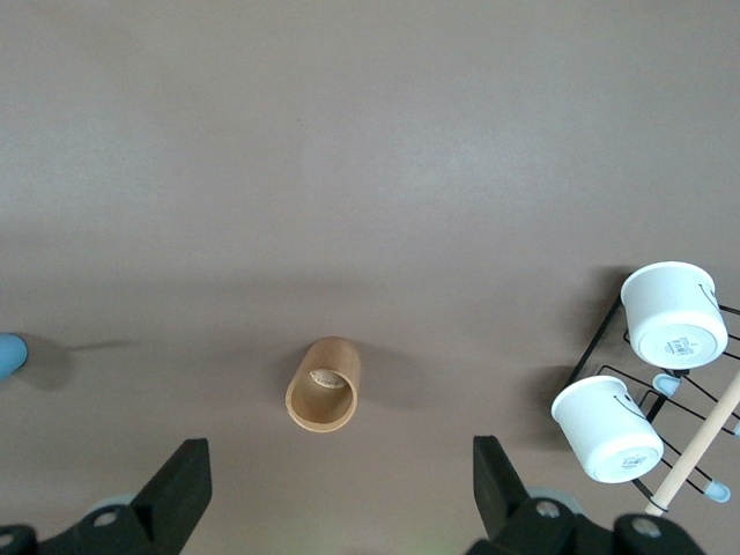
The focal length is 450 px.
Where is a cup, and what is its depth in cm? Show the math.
Pixel: (618, 448)
Endpoints: (573, 451), (638, 409)
Size in the image = sqrt((638 - 573)^2 + (451 - 409)^2) = 77 px
Physical size: about 8.5 cm
Depth = focal length * physical size / size in the image = 450 * 8.5 / 77 = 49.7 cm
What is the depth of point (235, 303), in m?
0.630
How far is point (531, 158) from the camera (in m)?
0.584
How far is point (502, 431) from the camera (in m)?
0.645
